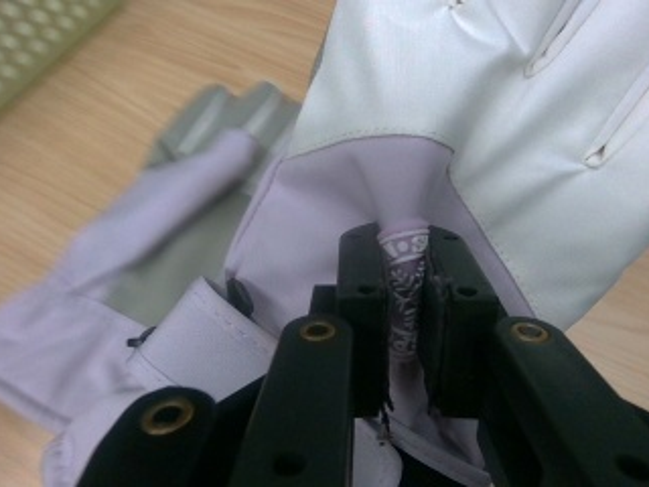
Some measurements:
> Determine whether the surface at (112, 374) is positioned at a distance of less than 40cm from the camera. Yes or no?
Yes
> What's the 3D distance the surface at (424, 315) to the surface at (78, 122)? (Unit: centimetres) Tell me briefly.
Taking depth into account, the surface at (424, 315) and the surface at (78, 122) are 35cm apart.
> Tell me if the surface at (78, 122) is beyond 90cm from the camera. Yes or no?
No
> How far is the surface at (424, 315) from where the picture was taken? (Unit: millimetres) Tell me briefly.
The range from the camera to the surface at (424, 315) is 90mm.
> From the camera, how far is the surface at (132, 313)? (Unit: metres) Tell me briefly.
The surface at (132, 313) lies at roughly 0.25m from the camera.
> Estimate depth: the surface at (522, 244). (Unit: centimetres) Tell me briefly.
Measured from the camera, the surface at (522, 244) is 11cm away.
